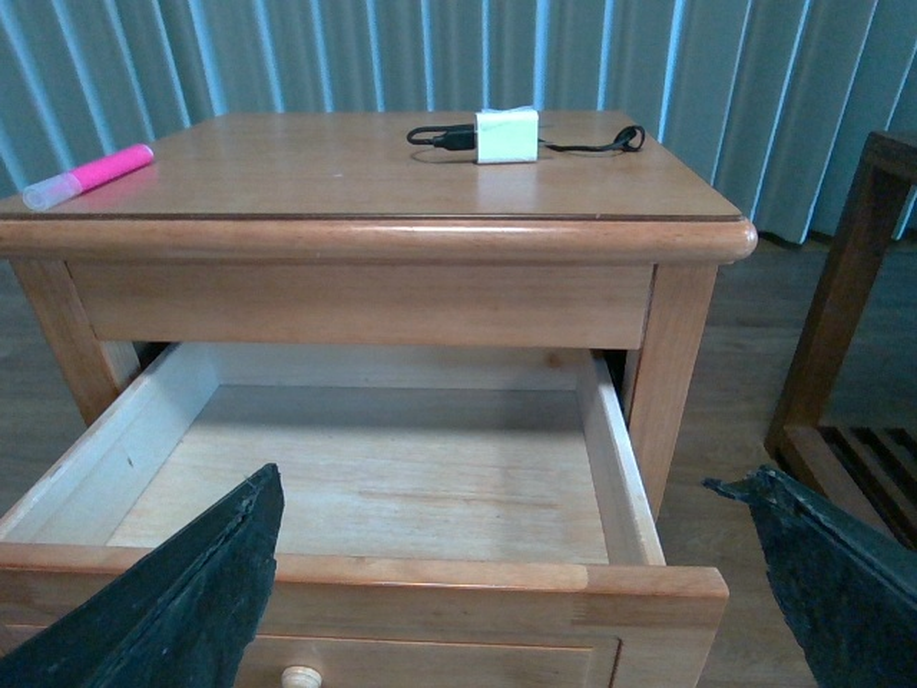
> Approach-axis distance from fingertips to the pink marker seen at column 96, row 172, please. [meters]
0.345 meters or so.
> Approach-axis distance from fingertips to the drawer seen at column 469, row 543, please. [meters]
0.187 meters or so.
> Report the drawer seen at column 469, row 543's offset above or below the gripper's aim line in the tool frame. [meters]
It's 0.229 meters down in the gripper's frame.
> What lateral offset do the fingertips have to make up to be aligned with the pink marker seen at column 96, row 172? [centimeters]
27.4 centimeters left, approximately.
